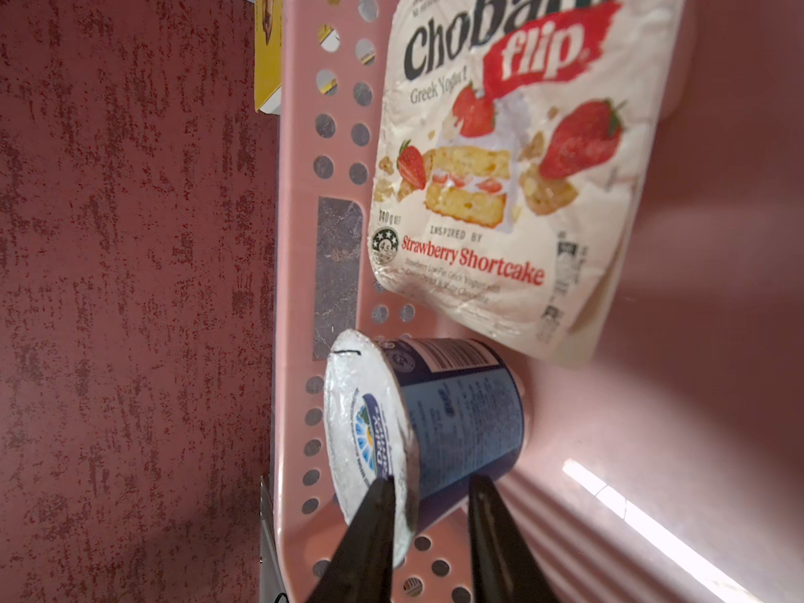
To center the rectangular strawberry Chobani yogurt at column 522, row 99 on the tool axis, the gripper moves 24mm to the right and 92mm up.
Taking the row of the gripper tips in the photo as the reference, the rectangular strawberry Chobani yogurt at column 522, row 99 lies above it.
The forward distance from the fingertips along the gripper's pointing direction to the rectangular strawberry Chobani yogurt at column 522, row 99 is 37mm.
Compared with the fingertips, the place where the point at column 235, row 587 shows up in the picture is lower.
